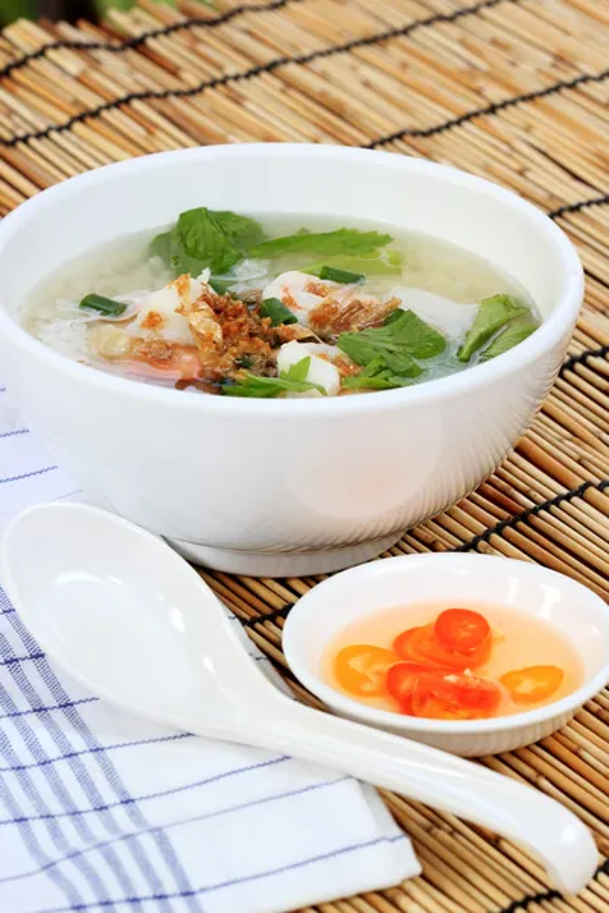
Q: So how far away from us is the bowl base in this picture in centimetres? Digits only.
A: 55.6
Q: So how far away from us is the orange sauce in this picture in centimetres? Digits only.
A: 51.2
Q: So how far away from us is the spoon handle in this picture in centimetres? Digits only.
A: 47.2
Q: So how far away from us is the white broth in this picture in centimetres? Digits only.
A: 57.3
Q: What's larger, the white broth or the orange sauce?
A: white broth
